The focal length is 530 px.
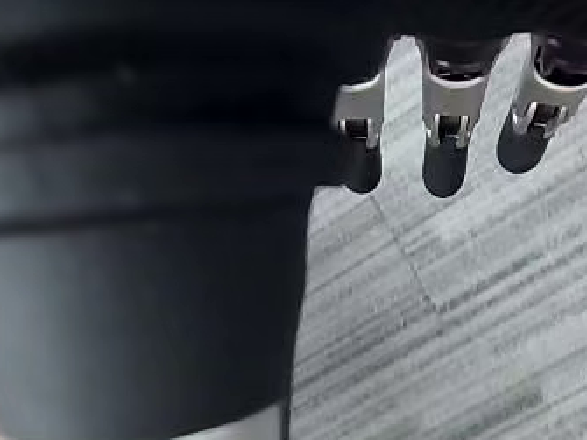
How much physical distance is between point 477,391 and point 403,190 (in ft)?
0.822

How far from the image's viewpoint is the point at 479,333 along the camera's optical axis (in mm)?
543

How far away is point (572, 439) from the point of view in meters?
0.474

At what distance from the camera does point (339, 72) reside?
6.4cm

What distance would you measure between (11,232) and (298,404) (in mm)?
603

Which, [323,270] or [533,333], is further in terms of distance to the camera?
[323,270]

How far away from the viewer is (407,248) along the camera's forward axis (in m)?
0.608

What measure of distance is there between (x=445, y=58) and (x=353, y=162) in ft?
0.138

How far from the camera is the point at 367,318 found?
606 mm

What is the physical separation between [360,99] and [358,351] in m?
0.496

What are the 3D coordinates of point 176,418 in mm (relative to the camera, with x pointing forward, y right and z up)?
(57, -13, -22)

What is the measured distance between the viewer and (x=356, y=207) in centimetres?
65.0

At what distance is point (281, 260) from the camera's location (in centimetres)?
6.2

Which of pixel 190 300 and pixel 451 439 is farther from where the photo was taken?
pixel 451 439

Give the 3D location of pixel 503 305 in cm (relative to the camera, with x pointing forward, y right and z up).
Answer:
(54.1, 22.7, -9.1)

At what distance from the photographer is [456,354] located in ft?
1.798

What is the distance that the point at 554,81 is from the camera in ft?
0.433

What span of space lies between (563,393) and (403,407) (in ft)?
0.562

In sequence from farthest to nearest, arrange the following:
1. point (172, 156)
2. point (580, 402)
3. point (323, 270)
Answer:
point (323, 270)
point (580, 402)
point (172, 156)

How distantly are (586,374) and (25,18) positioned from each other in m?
0.564

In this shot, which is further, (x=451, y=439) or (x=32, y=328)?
(x=451, y=439)

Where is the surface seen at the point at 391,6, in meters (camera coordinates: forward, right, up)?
(0.067, 0.012, 0.025)

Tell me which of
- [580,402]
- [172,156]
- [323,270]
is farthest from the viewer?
[323,270]
